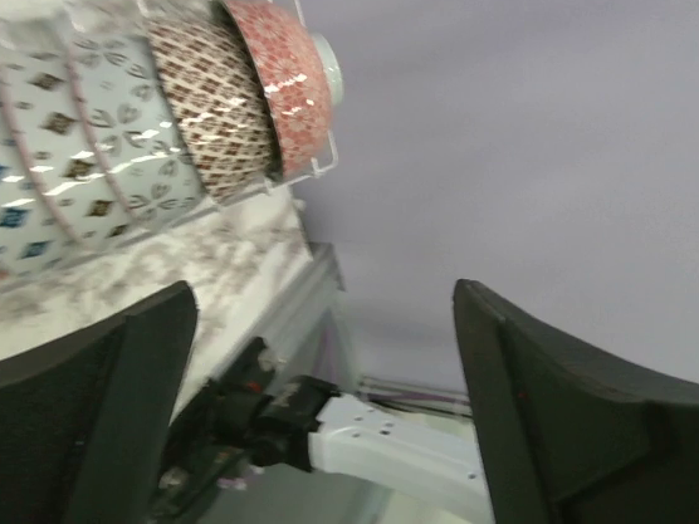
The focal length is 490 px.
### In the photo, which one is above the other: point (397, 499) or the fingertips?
the fingertips

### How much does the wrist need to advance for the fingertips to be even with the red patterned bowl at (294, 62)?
16.1 cm

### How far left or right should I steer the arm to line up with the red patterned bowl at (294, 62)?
left 2.0 cm

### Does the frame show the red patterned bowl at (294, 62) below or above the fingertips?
above

